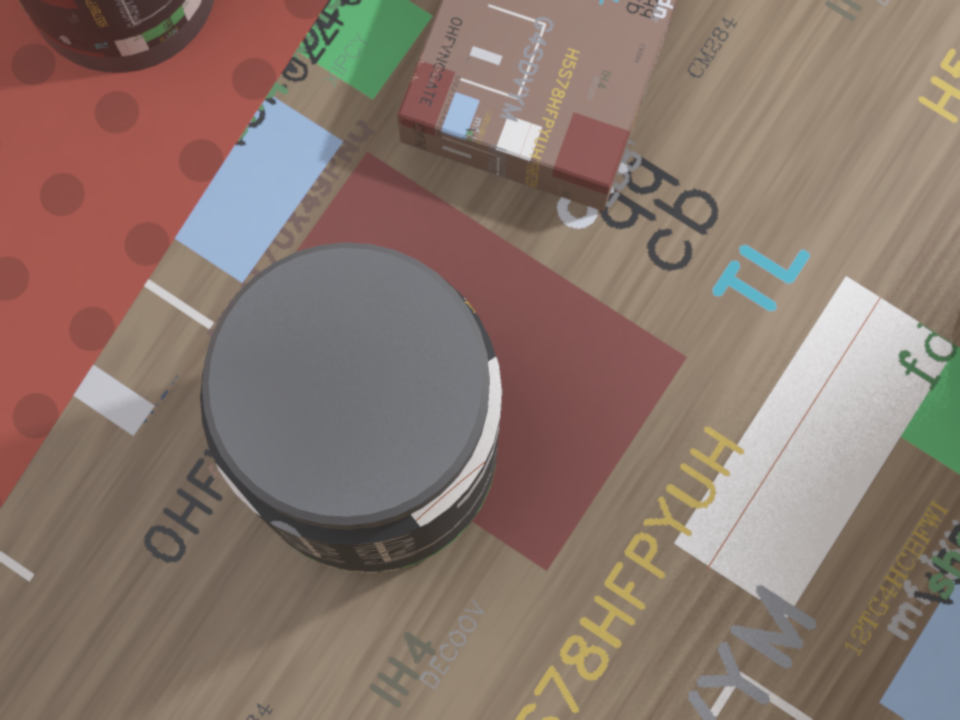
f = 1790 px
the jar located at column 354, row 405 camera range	463 millimetres
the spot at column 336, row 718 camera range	562 millimetres
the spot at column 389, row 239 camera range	593 millimetres
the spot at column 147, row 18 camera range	569 millimetres
